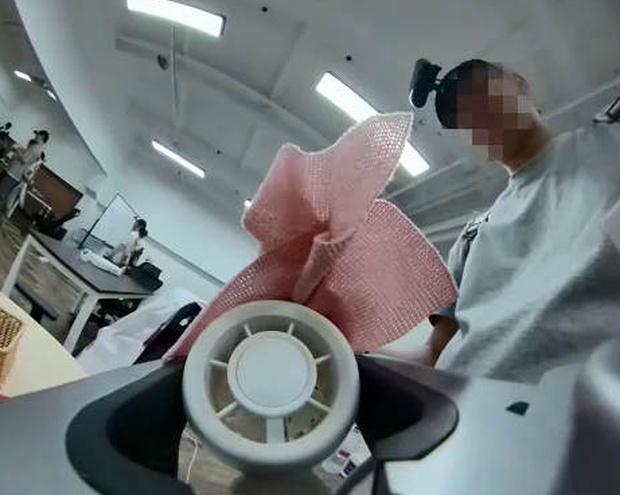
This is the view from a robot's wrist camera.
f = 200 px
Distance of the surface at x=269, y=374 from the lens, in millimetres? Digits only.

74

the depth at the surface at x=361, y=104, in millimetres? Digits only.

1592

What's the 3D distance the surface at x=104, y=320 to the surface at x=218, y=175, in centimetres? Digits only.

324.6

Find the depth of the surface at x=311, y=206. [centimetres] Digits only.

9.5

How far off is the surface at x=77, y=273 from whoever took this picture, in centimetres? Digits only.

73.2

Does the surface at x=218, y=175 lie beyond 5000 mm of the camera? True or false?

False

